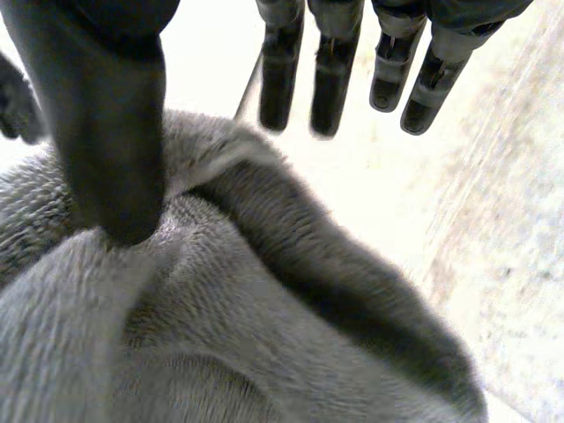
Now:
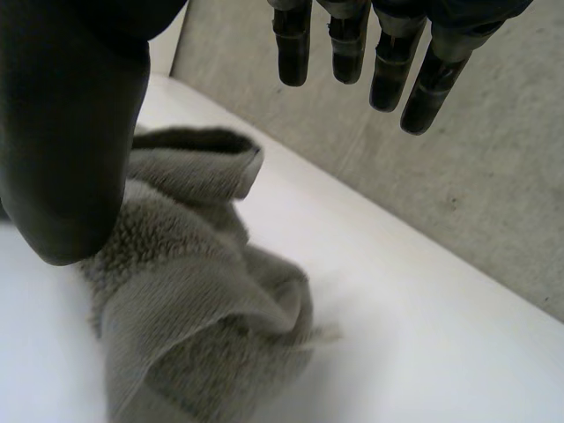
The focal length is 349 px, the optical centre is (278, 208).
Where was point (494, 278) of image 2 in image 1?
out of view
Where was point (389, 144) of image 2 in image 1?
[467, 287]
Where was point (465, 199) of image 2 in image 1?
out of view
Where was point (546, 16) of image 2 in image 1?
out of view
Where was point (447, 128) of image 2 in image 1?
[554, 272]
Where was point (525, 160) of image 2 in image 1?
out of view
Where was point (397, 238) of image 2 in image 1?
out of view
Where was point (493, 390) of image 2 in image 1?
out of view
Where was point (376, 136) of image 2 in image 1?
[448, 275]
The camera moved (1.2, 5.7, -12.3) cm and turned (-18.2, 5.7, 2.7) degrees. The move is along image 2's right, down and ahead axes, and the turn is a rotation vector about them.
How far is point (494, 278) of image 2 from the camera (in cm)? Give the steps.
Same point in image 1: out of view, so can't triangulate
Depth by eye ≈ 55.5 cm
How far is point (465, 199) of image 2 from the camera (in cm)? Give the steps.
Same point in image 1: out of view, so can't triangulate
Depth by eye ≈ 56.9 cm
